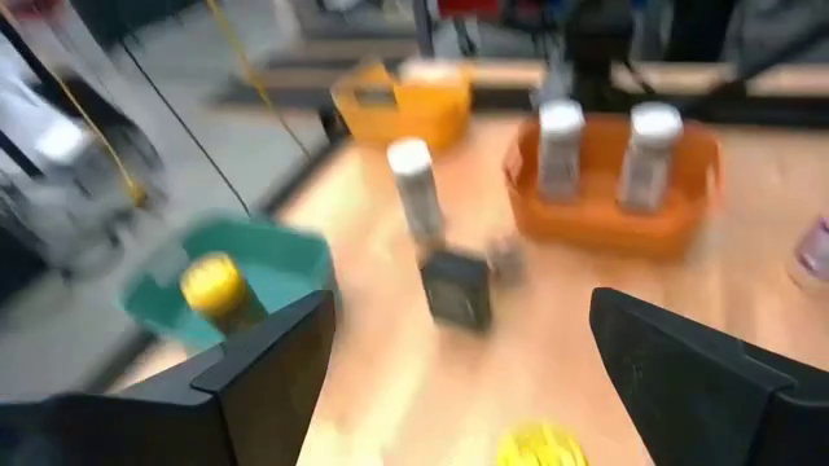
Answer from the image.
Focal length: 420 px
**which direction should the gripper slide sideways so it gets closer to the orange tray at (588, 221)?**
right

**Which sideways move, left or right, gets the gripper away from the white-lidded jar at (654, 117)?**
left

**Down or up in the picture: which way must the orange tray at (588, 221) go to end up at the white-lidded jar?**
up

